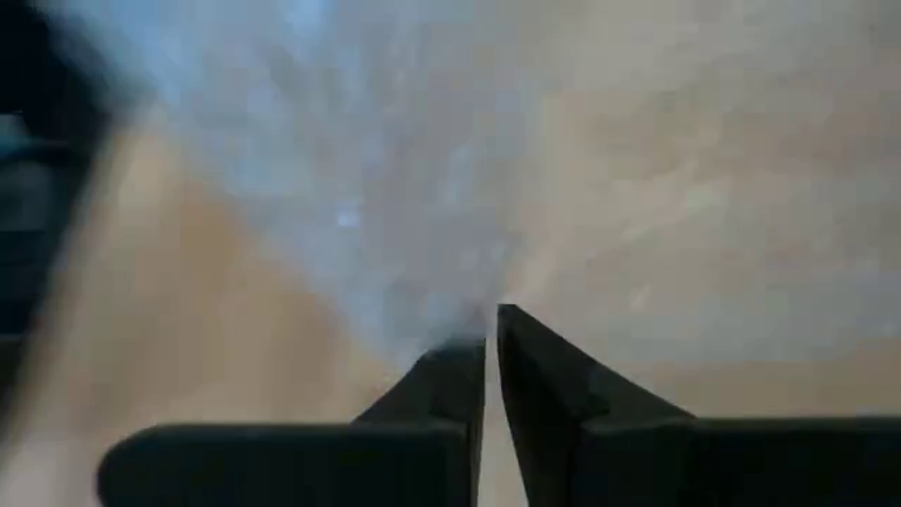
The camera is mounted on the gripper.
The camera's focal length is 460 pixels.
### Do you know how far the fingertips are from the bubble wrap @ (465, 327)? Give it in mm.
17 mm

